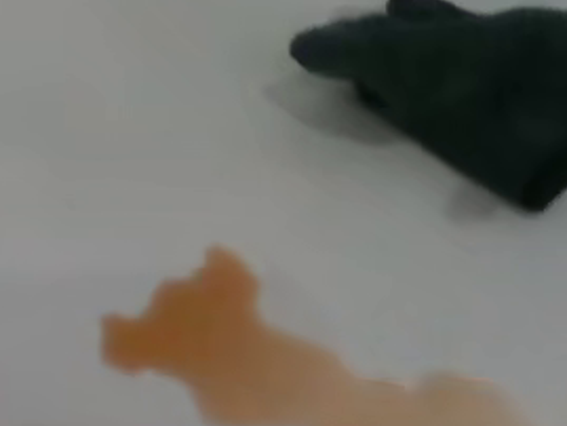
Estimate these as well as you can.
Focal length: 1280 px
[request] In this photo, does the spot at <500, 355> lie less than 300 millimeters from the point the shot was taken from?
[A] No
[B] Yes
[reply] A
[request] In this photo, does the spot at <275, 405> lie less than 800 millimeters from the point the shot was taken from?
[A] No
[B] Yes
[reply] B
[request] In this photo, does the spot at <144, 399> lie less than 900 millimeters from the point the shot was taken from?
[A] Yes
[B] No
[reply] A
